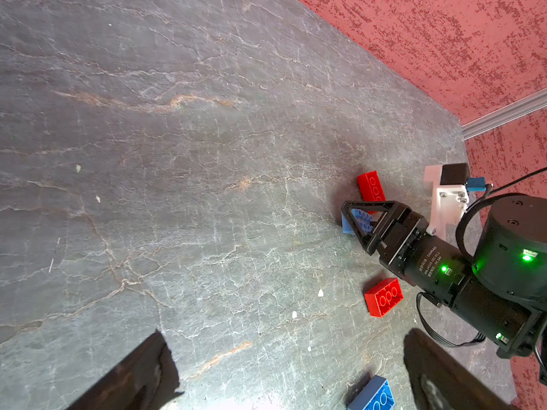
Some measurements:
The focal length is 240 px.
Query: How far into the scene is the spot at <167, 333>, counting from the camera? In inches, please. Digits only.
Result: 9
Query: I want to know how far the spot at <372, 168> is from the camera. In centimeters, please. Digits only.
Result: 44
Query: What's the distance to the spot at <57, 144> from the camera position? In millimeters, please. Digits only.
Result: 215
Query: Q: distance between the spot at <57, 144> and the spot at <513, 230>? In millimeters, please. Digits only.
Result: 365
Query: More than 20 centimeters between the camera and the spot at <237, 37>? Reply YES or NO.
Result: YES
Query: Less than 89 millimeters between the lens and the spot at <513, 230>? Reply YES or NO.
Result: NO
